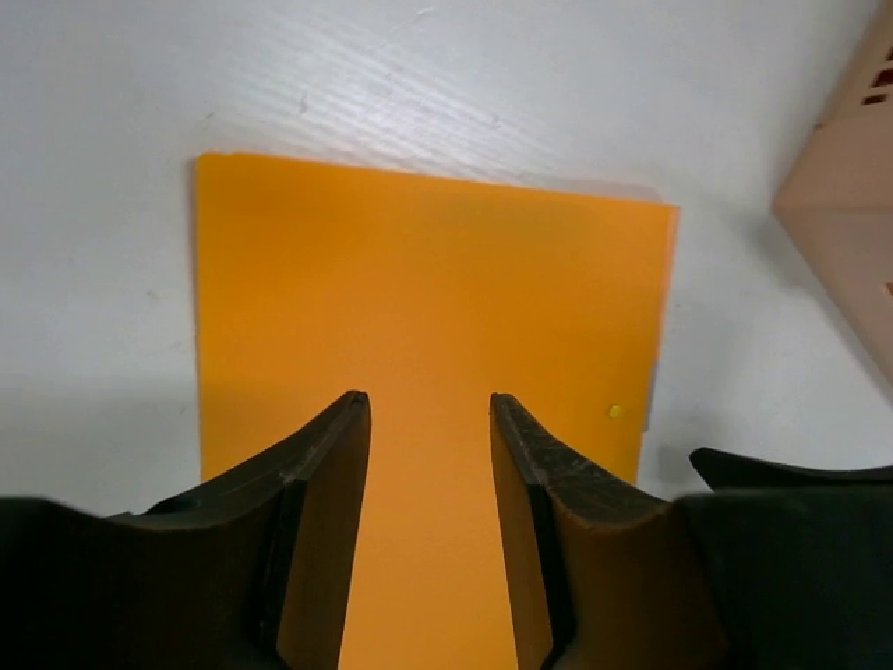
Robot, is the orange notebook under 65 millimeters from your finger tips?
no
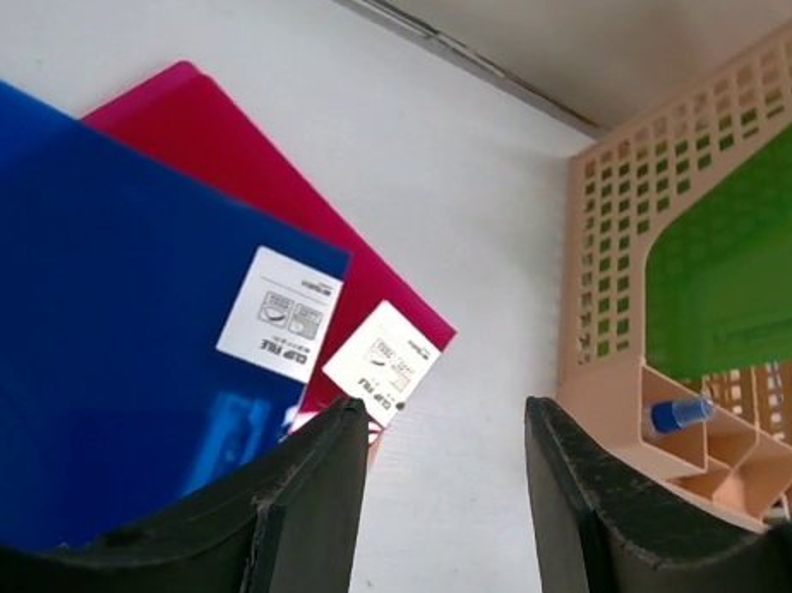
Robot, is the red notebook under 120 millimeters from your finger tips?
no
